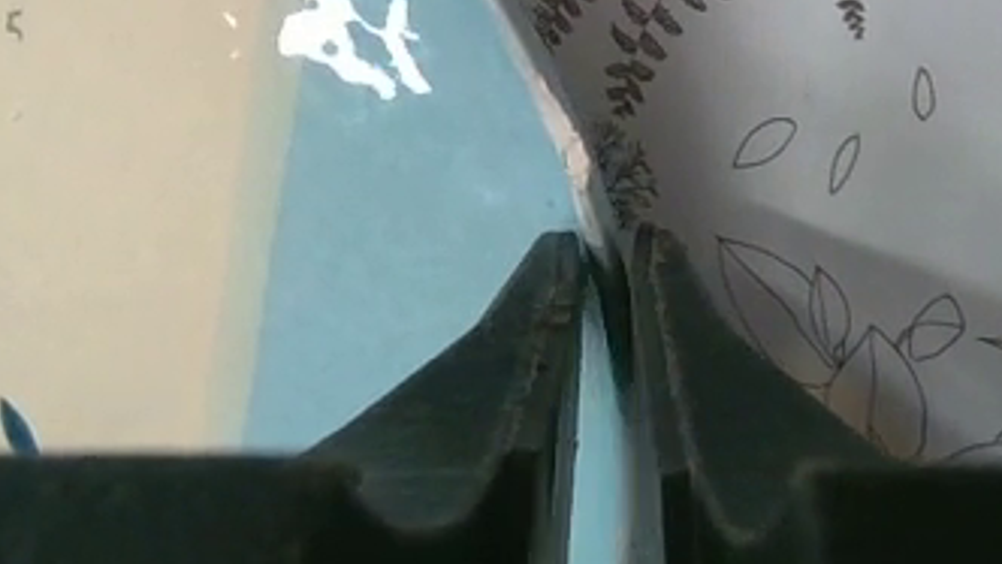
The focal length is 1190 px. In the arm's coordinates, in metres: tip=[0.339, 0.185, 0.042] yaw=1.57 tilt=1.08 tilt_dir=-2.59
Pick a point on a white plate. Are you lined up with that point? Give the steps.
White plate: at (95, 101)
Where the gripper would land if lowered straight down: (605, 259)
Gap right in the picture ≈ -0.074 m
Gap up in the picture ≈ 0.019 m
Picture right, in the arm's axes = (cos(yaw), sin(yaw)) = (cos(1.57), sin(1.57)) = (0.001, 1.000)
Picture up, in the arm's axes = (-sin(yaw), cos(yaw)) = (-1.000, 0.001)
Move = gap right × picture right + gap up × picture up = -0.074 × (0.001, 1.000) + 0.019 × (-1.000, 0.001) = (-0.019, -0.074) m
Target = tip + move = (0.339, 0.185) + (-0.019, -0.074) = (0.320, 0.111) m
Length of the move = √((-0.019)² + (-0.074)²) = 0.076 m
Lined up (within 0.02 m)? 0.076 ≥ 0.02, so no
